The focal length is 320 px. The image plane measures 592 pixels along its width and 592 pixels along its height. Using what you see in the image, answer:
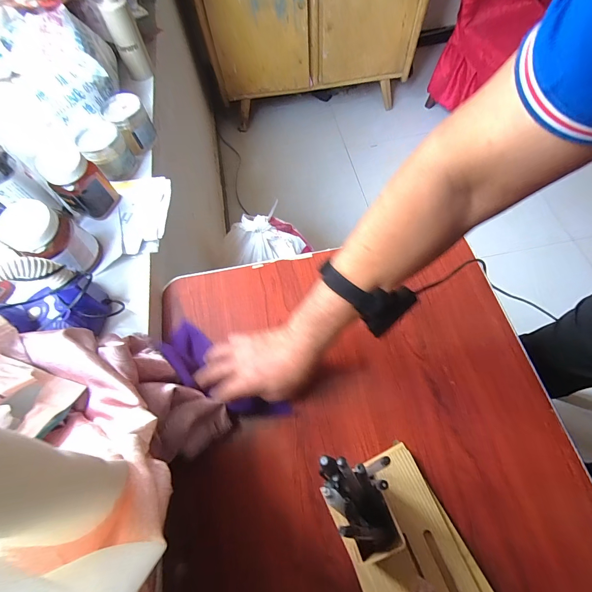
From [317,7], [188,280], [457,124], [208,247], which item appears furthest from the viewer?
[317,7]

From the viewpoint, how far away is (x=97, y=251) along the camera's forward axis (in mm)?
536

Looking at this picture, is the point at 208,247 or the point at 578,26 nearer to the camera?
the point at 578,26

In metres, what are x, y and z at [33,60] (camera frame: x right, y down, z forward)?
(-0.484, -0.435, 0.591)

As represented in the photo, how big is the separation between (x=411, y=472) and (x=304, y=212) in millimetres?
1808

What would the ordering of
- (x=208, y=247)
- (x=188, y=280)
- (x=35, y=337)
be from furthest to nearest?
(x=208, y=247), (x=188, y=280), (x=35, y=337)

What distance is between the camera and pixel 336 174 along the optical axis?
2.009 metres

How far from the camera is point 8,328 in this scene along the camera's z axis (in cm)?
34.9

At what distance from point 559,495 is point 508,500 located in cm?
6.7

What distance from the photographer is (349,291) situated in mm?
349

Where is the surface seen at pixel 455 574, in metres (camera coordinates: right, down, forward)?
(0.178, 0.311, 0.357)

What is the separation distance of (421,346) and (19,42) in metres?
0.879

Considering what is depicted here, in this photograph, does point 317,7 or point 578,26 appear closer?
point 578,26

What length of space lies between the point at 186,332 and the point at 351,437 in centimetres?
29.5

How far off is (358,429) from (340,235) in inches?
70.80

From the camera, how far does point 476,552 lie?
0.379m

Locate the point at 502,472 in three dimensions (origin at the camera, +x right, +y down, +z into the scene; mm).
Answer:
(270, 232, 420)

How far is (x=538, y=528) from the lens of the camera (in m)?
0.397

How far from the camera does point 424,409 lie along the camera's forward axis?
1.488ft

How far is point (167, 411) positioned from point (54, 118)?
1.945 feet

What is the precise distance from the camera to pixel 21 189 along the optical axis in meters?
0.479

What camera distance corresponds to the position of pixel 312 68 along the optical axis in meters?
1.587

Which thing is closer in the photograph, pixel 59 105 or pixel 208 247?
pixel 59 105
